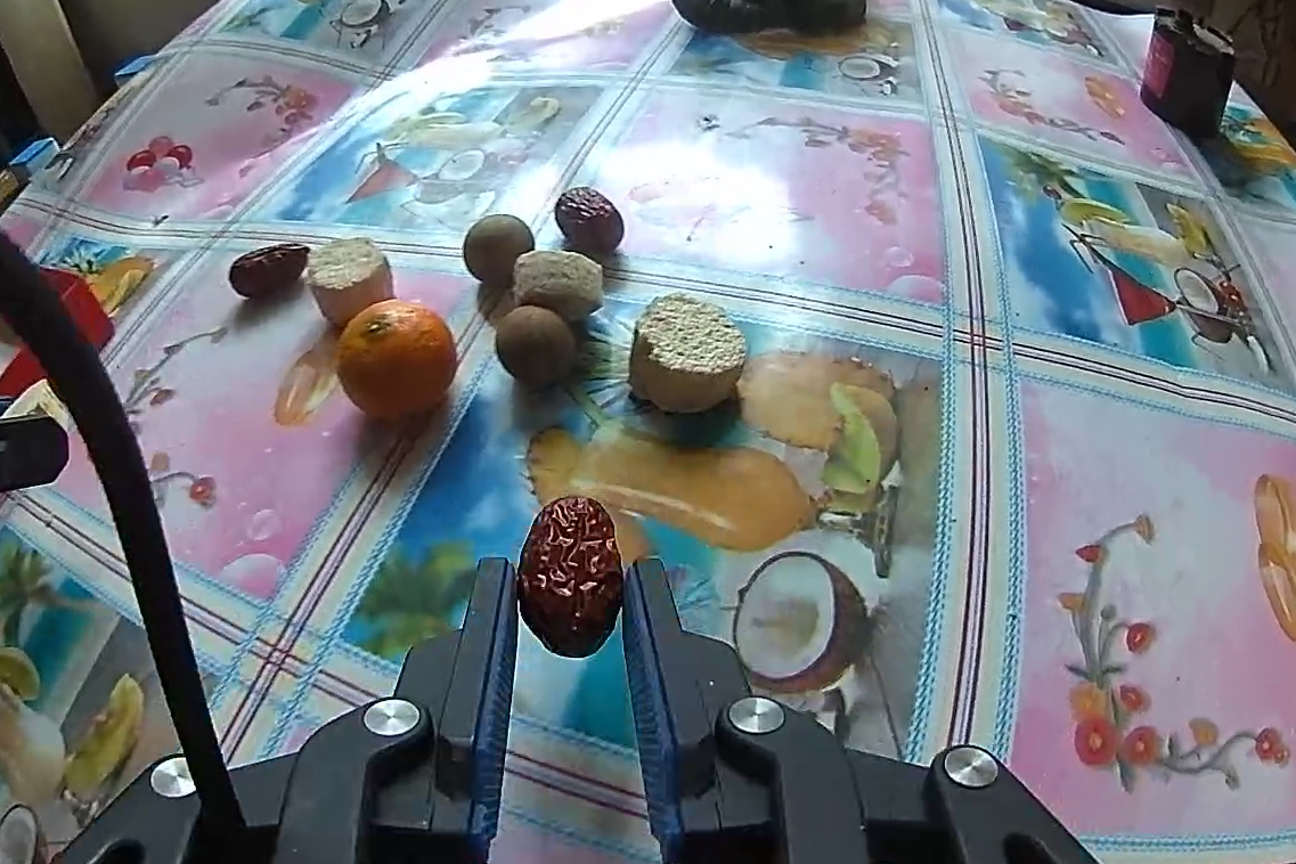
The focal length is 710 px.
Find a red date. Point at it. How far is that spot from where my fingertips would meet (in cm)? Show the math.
Where the fingertips would meet: pixel (562, 599), depth ~ 12.9 cm
Red date: pixel (569, 591), depth ~ 12.0 cm
Ahead = object depth - fingertip depth = 12.0 - 12.9 = -0.9 cm
Right of the fingertips ~ 0.1 cm
Down from the fingertips ~ -0.4 cm
Straight-line distance = sqrt(ahead**2 + right**2 + down**2) = sqrt((-0.9)**2 + 0.1**2 + (-0.4)**2) = 1.0 cm
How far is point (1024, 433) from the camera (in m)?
0.160
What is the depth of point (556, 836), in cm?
12.0
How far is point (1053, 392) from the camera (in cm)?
16.6
